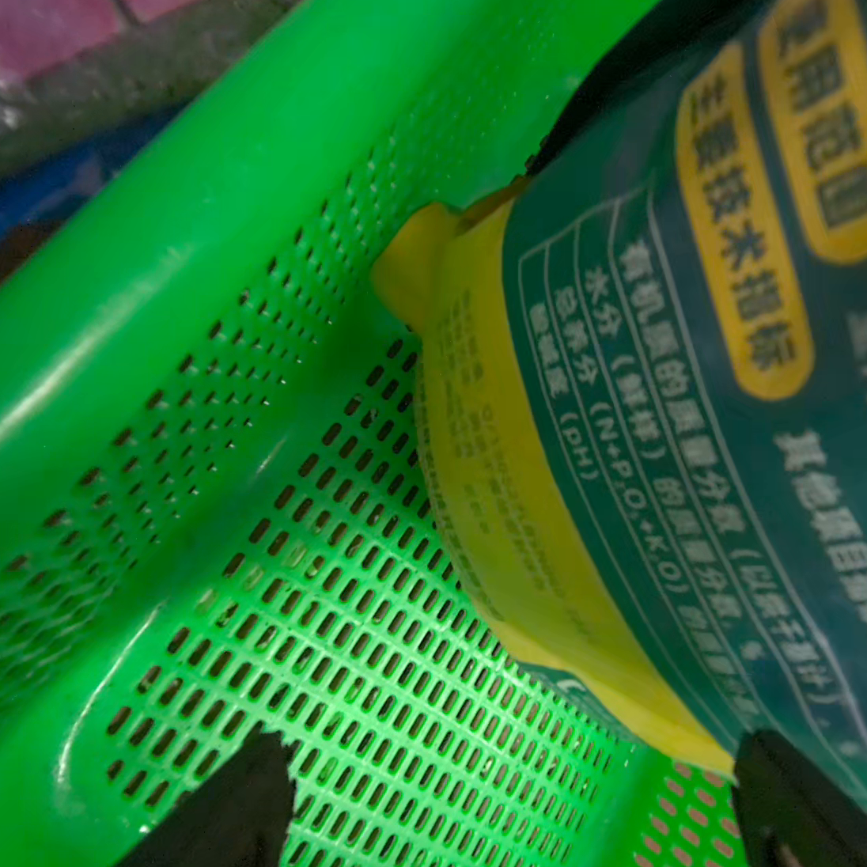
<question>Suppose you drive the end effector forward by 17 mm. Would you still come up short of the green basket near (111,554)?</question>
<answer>yes</answer>
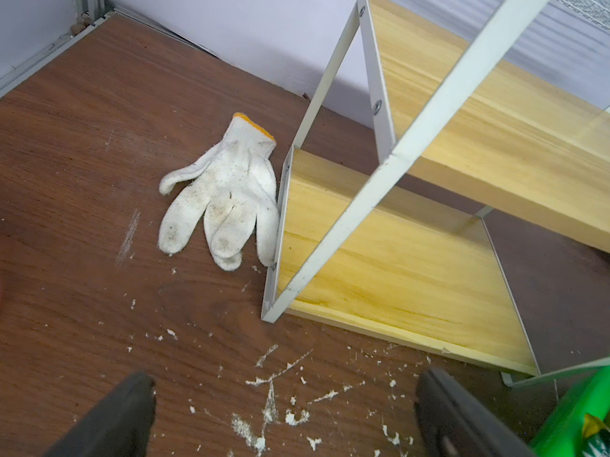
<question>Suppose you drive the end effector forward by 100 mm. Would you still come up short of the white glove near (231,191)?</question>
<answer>yes</answer>
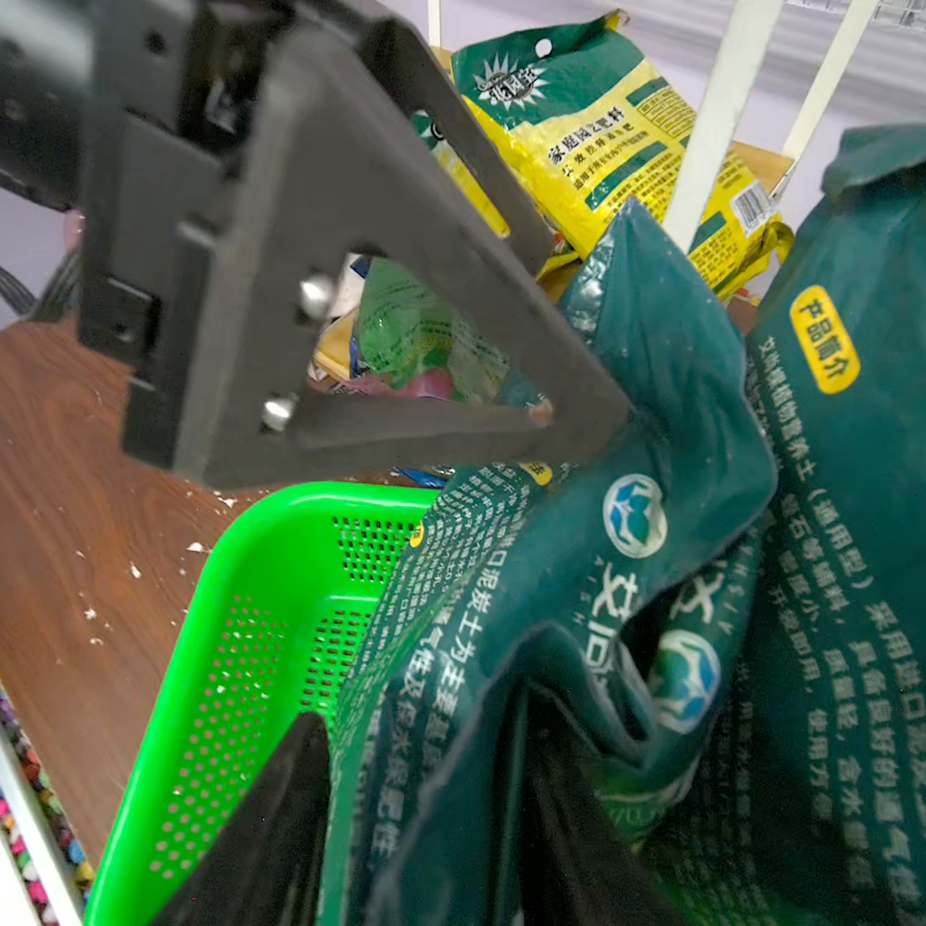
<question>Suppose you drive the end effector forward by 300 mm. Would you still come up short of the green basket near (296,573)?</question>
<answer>no</answer>
